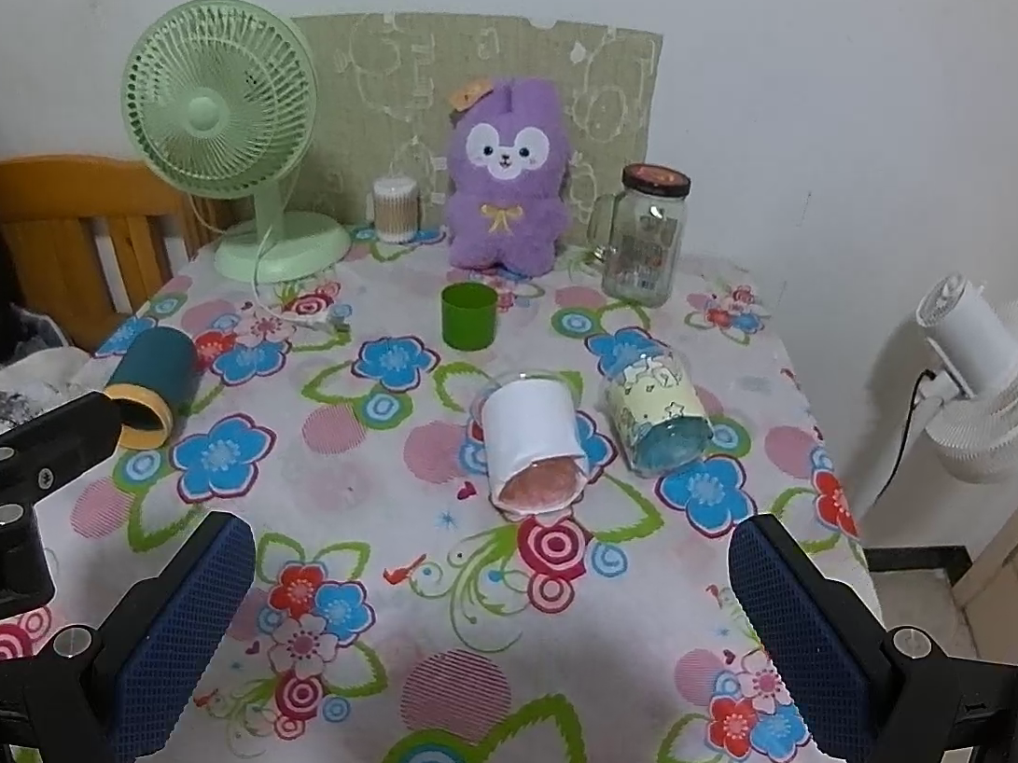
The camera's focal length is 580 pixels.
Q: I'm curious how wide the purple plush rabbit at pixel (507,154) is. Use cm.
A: 12.6 centimeters
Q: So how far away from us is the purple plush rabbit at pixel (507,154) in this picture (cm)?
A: 60.3 centimeters
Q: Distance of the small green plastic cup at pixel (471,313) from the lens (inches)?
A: 20.1 inches
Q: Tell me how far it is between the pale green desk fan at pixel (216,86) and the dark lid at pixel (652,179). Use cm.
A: 43.8 centimeters
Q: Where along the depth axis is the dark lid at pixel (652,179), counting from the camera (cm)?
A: 54.5 centimeters
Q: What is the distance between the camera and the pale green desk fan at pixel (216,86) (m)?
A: 0.457 meters
